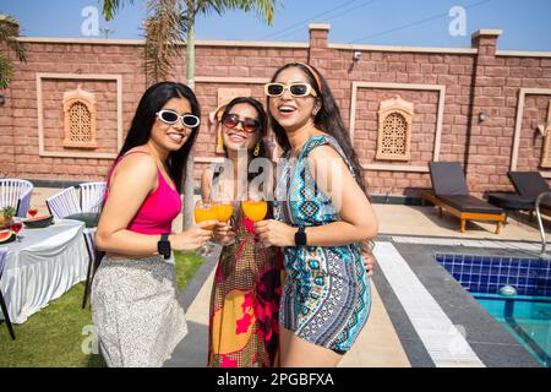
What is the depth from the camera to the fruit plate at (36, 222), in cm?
429.7
